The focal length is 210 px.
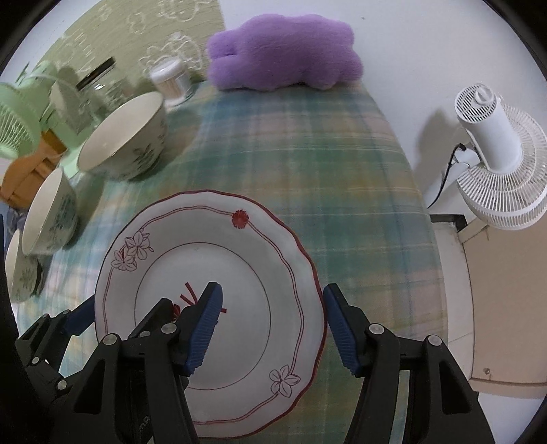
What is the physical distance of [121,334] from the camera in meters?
0.115

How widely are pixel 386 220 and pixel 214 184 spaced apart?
16.0 centimetres

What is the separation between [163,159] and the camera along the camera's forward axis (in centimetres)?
22.1

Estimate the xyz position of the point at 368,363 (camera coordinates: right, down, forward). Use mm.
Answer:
(35, 46, 59)

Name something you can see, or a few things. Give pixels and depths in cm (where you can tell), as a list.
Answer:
- purple plush (283, 51)
- checked tablecloth (307, 143): 20.2 cm
- white fan (492, 150)

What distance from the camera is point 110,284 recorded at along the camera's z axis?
122mm

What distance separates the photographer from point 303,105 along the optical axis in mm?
232

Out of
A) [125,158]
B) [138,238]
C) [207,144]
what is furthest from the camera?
[207,144]

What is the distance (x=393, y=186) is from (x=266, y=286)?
15.1 cm

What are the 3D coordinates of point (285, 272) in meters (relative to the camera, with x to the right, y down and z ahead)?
(0.007, 0.020, 0.111)

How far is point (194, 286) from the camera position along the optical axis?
13.4 centimetres

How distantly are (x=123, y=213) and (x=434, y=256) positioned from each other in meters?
0.317

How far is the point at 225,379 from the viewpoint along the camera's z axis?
0.107 metres

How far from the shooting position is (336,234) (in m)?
0.161

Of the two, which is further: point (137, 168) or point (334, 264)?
point (137, 168)

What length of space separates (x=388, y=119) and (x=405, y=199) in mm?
348

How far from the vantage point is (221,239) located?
0.427ft

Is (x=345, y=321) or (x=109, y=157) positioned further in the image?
(x=109, y=157)
